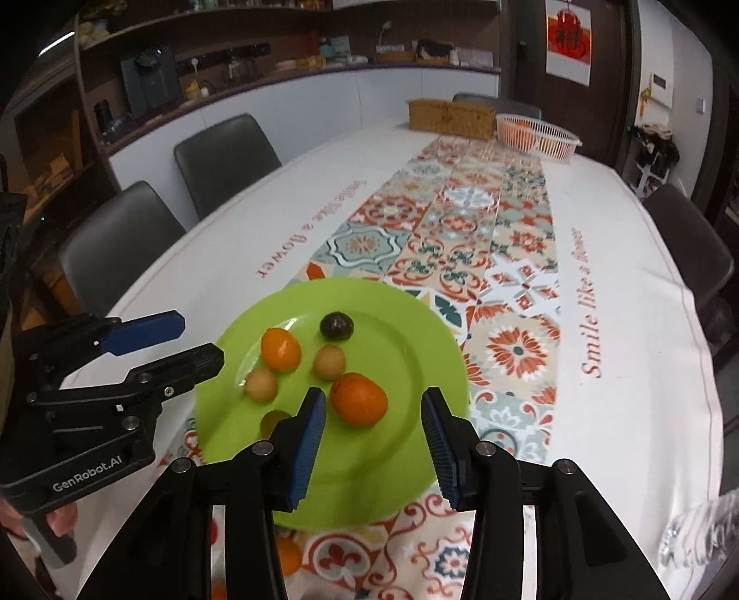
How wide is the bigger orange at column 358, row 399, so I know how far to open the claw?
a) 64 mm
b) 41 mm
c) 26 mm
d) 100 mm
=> b
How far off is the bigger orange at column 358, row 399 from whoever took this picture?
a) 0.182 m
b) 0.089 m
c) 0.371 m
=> a
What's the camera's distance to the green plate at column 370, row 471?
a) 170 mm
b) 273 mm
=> a
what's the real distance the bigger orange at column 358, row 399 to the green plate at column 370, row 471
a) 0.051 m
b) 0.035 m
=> a
